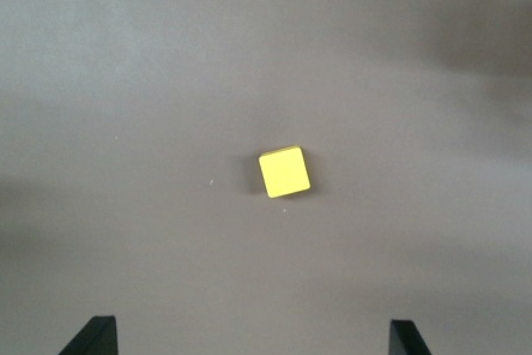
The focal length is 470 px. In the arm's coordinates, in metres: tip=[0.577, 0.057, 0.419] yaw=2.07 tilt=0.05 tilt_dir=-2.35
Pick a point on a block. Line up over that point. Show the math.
Block: pixel (283, 170)
Spot straight below the gripper: (280, 192)
Gap right in the picture ≈ 0.002 m
Gap up in the picture ≈ 0.025 m
Picture right, in the arm's axes = (cos(yaw), sin(yaw)) = (cos(2.07), sin(2.07)) = (-0.479, 0.878)
Picture up, in the arm's axes = (-sin(yaw), cos(yaw)) = (-0.878, -0.479)
Move = gap right × picture right + gap up × picture up = 0.002 × (-0.479, 0.878) + 0.025 × (-0.878, -0.479) = (-0.023, -0.010) m
Goal = tip + move = (0.577, 0.057) + (-0.023, -0.010) = (0.554, 0.047) m
Length of the move = √((-0.023)² + (-0.010)²) = 0.025 m
Lined up already (within 0.02 m)? 0.025 ≥ 0.02, so no
